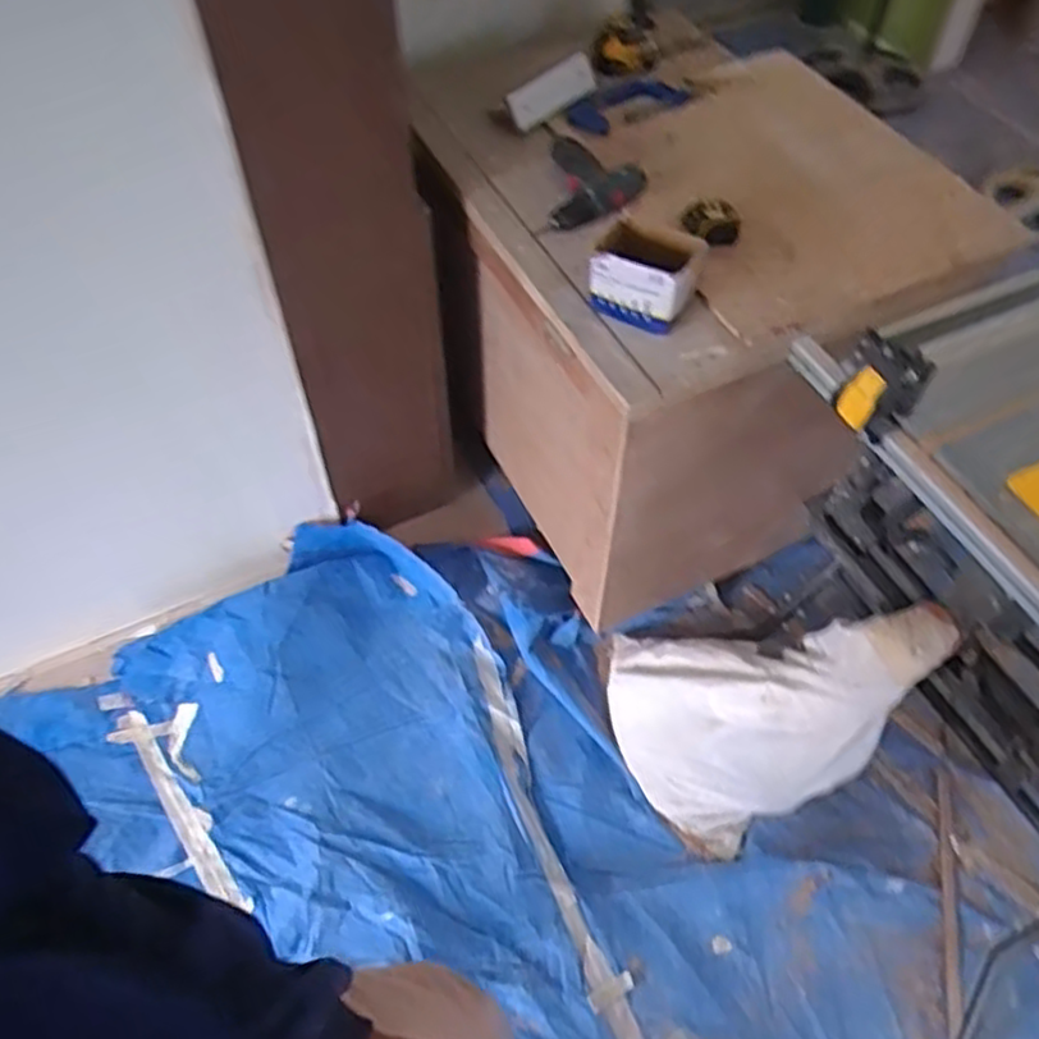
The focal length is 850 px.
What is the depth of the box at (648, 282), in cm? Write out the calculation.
Endpoints: (589, 260), (695, 290)
Physical span ≈ 15.5 cm
Span in pixels = √((695 - 589)² + (290 - 260)²) = 110 px
Depth = focal length · physical span / span in pixels = 850 · 15.5 / 110 = 119.8 cm
